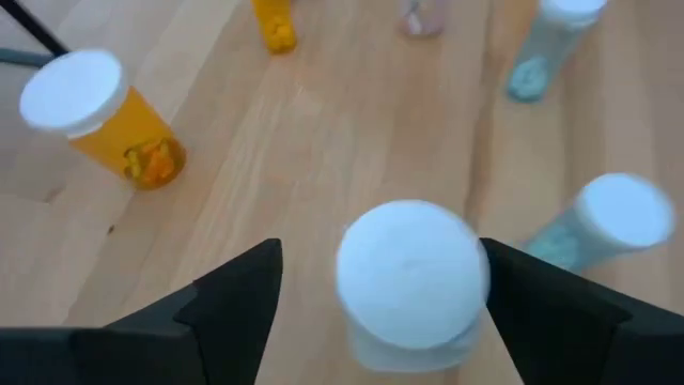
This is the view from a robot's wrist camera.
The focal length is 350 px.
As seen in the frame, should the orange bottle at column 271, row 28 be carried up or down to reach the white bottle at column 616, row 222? Down
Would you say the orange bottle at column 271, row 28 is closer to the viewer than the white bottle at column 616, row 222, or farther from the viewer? Farther
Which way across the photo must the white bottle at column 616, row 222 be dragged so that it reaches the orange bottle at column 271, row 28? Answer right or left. Left
